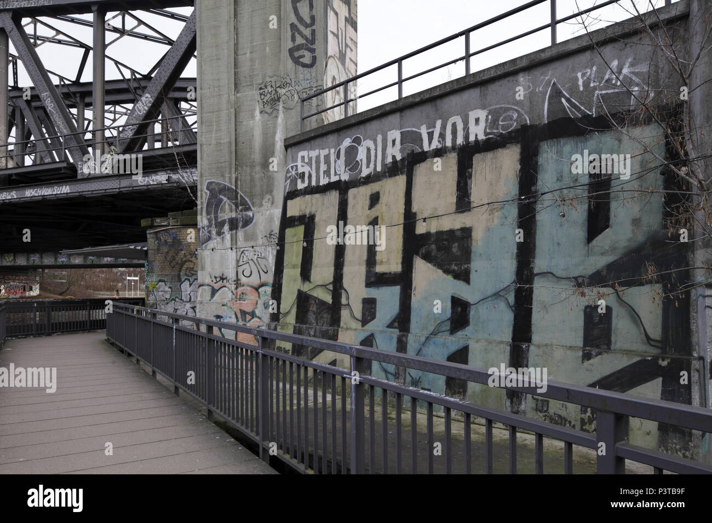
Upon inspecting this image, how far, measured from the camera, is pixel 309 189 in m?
11.2

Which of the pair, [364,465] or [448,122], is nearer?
[364,465]

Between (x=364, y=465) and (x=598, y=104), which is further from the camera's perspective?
(x=598, y=104)

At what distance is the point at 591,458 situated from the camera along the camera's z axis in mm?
5281

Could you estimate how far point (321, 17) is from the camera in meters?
12.4

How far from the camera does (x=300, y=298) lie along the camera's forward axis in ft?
35.6

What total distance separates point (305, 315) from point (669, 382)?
683 centimetres

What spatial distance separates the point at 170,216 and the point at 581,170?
13066mm

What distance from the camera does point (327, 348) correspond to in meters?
4.05

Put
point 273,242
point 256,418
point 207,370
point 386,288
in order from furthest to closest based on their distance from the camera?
point 273,242 > point 386,288 > point 207,370 > point 256,418

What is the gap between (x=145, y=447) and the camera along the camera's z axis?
5.18m

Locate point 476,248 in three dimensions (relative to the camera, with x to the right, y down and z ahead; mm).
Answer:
(1758, -196, 7527)

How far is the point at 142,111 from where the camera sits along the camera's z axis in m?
18.4

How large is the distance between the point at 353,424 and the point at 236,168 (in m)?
10.6

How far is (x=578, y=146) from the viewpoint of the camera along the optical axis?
21.1ft

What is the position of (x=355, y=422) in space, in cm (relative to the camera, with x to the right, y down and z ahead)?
(-1, 111, 353)

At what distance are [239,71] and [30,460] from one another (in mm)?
10610

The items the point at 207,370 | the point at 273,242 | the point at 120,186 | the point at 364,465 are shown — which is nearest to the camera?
the point at 364,465

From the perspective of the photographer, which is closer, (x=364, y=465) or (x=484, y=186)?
(x=364, y=465)

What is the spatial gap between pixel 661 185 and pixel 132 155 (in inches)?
672

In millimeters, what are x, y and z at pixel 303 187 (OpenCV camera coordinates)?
(-1157, -1641, 11383)

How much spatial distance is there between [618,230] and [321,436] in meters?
4.31

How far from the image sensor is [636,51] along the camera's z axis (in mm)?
5988
